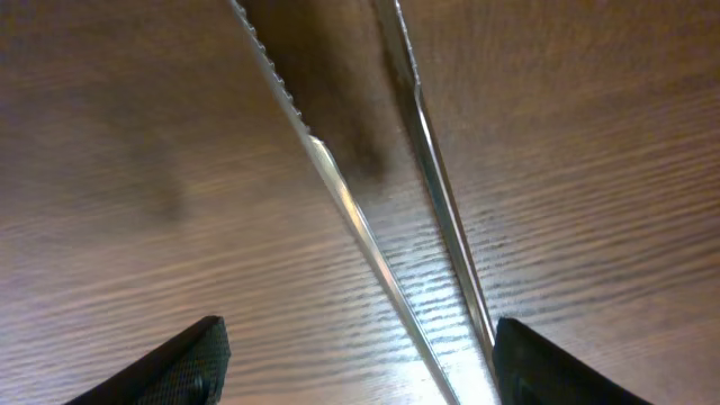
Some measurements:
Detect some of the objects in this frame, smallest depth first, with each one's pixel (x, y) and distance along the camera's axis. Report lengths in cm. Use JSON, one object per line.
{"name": "thin metal rod", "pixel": [398, 46], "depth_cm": 12.1}
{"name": "thin metal rod", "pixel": [322, 159], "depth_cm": 12.7}

